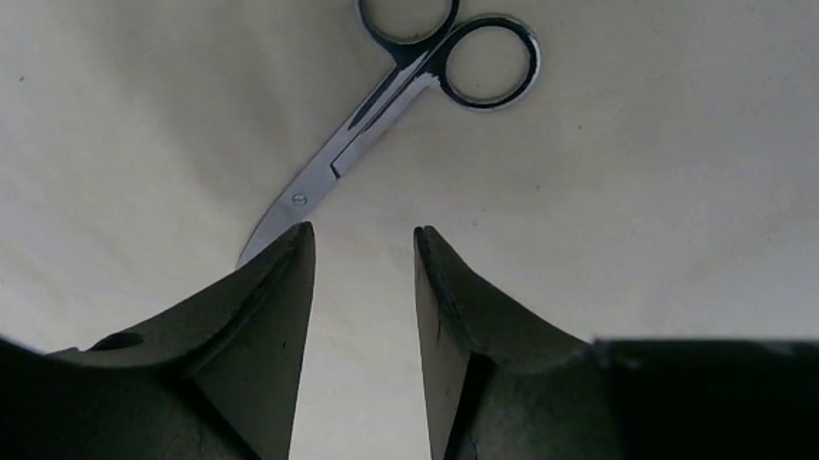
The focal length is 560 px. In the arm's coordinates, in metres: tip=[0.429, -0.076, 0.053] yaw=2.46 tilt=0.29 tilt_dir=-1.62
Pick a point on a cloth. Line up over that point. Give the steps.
Cloth: at (150, 46)
Going straight down, the gripper lands at: (387, 165)
Gap right in the image ≈ -0.072 m
Gap up in the image ≈ 0.034 m
Image right, in the arm's axes = (cos(yaw), sin(yaw)) = (cos(2.46), sin(2.46)) = (-0.777, 0.630)
Image up, in the arm's axes = (-sin(yaw), cos(yaw)) = (-0.630, -0.777)
Move = gap right * image right + gap up * image up = -0.072 * (-0.777, 0.630) + 0.034 * (-0.630, -0.777) = (0.035, -0.072) m
New position = tip + move = (0.429, -0.076) + (0.035, -0.072) = (0.464, -0.148) m
Length of the move = sqrt(0.035^2 + (-0.072)^2) = 0.080 m
Lined up before moving (within 0.02 m)? 0.080 >= 0.02, so no
